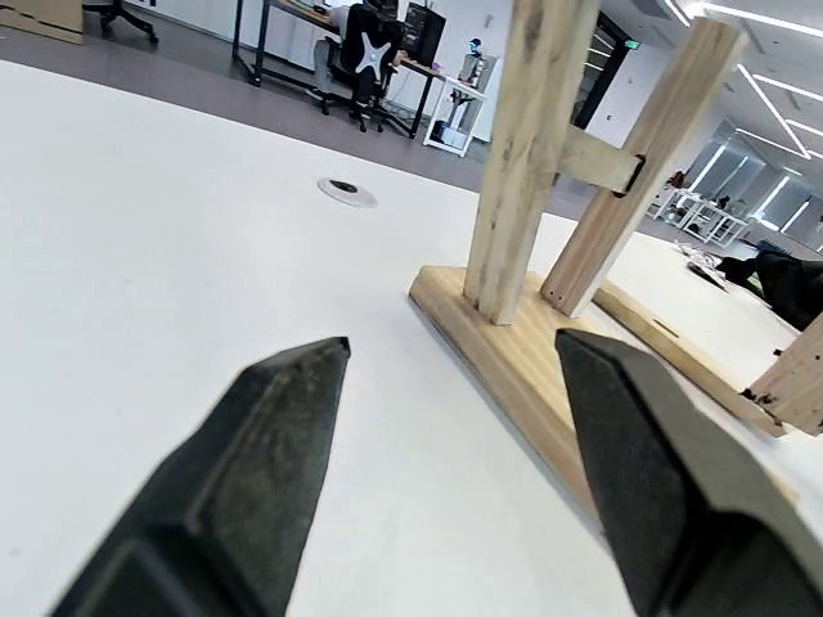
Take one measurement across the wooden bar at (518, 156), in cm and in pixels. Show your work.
Physical size ~ 3.8 cm
Endpoints: (490, 151), (559, 164)
Size in pixels = sqrt((559 - 490)**2 + (164 - 151)**2) = 70 px
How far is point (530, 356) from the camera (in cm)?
23.6
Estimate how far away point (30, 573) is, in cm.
10.7
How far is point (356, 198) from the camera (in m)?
0.425
